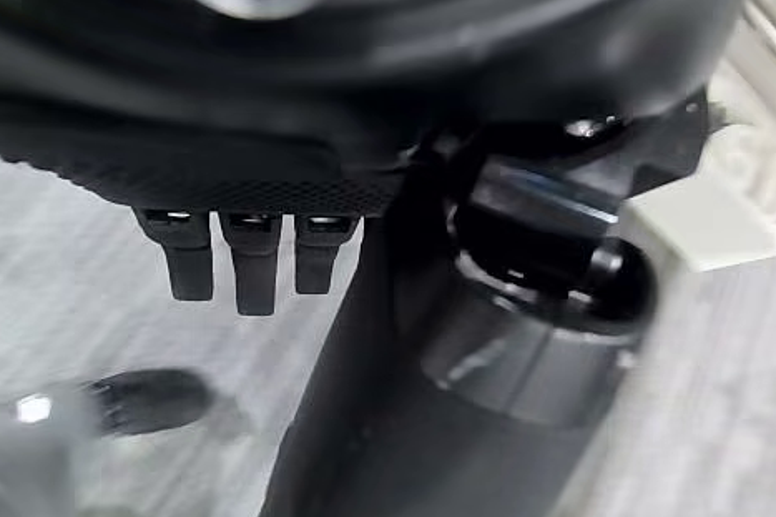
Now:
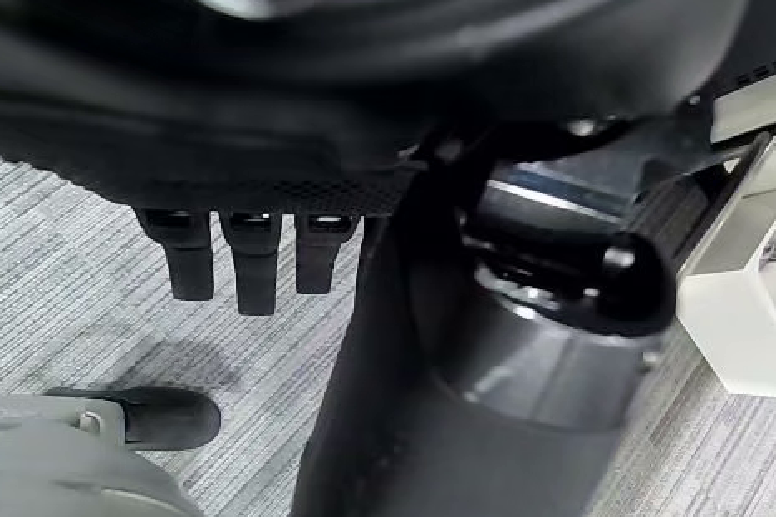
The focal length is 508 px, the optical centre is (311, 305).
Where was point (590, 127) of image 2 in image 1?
on the gripper
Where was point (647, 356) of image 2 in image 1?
on the gripper
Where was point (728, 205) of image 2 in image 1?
hidden
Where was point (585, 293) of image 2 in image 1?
on the gripper
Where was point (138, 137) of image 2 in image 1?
on the gripper
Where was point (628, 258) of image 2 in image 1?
on the gripper
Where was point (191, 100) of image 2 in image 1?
on the gripper
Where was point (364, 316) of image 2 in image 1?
on the gripper
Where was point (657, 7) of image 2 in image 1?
on the gripper
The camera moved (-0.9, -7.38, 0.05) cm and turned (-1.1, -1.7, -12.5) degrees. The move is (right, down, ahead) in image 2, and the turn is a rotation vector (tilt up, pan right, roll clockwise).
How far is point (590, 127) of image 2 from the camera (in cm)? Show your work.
Match in image 1: it moves with the camera, so can't triangulate
Depth by eye ≈ 5.5 cm
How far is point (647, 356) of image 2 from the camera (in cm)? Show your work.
Match in image 1: it moves with the camera, so can't triangulate
Depth by eye ≈ 5.7 cm
